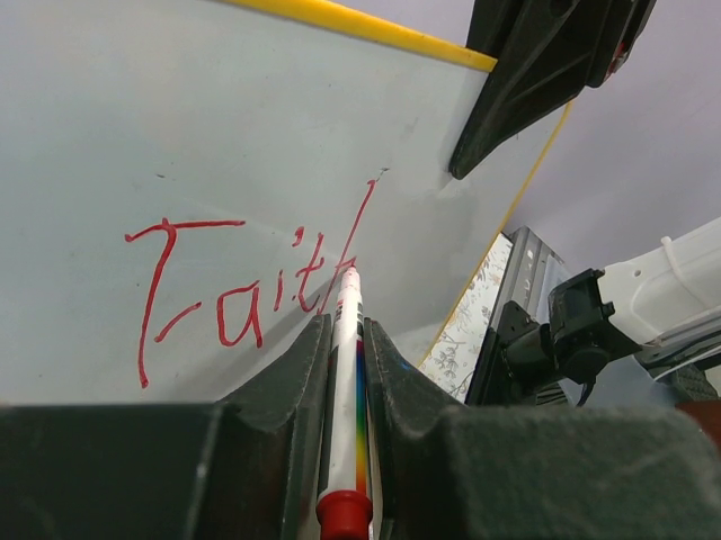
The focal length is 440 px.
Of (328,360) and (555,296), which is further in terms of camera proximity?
(555,296)

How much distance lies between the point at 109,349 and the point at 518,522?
113 millimetres

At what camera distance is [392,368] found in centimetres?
9.6

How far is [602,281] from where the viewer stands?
41.9cm

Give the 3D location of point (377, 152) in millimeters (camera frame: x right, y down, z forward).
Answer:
(9, -43, 156)

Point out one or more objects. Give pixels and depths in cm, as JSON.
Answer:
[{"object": "white marker", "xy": [346, 339], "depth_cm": 12.8}]

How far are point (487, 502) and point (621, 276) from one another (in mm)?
446

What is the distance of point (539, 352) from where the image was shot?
473 mm

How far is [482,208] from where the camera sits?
28.5 cm

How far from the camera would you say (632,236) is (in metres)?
0.67

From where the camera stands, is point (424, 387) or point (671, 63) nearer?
point (424, 387)

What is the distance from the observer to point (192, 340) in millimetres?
137

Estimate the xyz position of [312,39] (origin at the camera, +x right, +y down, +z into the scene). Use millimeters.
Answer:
(-10, -57, 107)

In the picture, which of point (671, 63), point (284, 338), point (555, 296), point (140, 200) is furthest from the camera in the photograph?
point (671, 63)

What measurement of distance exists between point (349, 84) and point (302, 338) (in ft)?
0.24

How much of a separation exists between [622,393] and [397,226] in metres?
0.60

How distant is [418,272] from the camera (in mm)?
260

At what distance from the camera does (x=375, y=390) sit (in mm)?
86
